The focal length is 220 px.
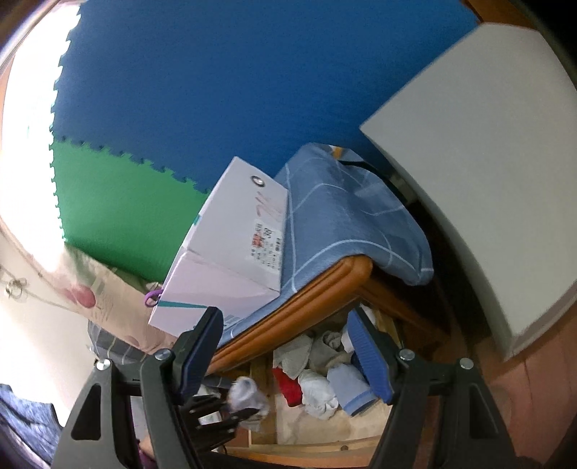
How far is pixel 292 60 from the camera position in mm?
335

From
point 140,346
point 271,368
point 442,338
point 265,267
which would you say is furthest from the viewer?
point 140,346

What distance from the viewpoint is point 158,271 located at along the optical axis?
849 mm

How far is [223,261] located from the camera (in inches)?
8.37

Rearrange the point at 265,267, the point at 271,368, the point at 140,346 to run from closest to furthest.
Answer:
the point at 265,267, the point at 271,368, the point at 140,346

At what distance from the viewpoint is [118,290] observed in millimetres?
722

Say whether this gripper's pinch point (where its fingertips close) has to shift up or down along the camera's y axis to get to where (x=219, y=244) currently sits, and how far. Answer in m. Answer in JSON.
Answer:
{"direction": "up", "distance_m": 0.042}

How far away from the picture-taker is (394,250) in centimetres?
21.2

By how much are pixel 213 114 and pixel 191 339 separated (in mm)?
508

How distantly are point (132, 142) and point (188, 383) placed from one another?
63.3 centimetres

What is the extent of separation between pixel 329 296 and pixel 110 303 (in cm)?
92.9

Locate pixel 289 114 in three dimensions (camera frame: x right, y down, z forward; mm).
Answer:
(12, -303, 431)

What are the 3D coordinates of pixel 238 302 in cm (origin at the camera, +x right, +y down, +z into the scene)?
(-5.3, 6.1, 24.6)

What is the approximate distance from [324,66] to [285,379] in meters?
0.663

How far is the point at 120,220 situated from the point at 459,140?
2.972ft

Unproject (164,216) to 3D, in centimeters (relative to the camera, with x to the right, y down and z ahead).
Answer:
(-39.4, -10.9, 64.7)

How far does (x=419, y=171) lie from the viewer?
7.26 inches

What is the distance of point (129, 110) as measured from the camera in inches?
14.56

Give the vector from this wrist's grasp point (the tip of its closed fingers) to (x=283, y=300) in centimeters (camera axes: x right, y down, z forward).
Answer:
(-0.2, 1.5, 9.2)

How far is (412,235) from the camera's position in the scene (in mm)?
266

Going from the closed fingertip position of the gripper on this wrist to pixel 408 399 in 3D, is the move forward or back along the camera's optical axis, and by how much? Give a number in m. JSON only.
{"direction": "back", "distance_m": 0.079}

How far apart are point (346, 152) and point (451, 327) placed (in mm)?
504

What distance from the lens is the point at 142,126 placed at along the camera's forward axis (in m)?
0.417

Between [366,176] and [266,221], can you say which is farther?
[366,176]

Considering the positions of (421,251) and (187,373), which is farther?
(421,251)

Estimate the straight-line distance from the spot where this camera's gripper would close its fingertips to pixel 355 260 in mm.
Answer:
85

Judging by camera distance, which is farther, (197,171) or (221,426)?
(197,171)
